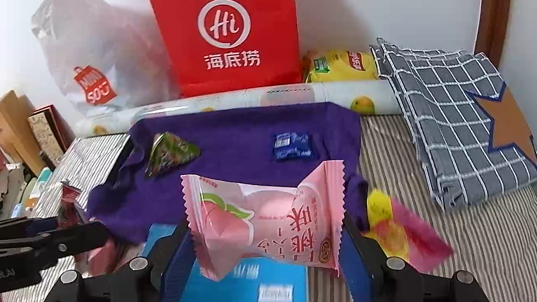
Question: Identify the yellow drink pack and give its position relative to the camera as x, y, z in inches, using the axes x forward, y right, z down.
Answer: [16.9, 5.3, -6.0]

Question: so where's the green snack relative to the camera? x, y, z please, in inches, axes x forward, y right, z down.
Answer: [13.4, -5.2, 0.1]

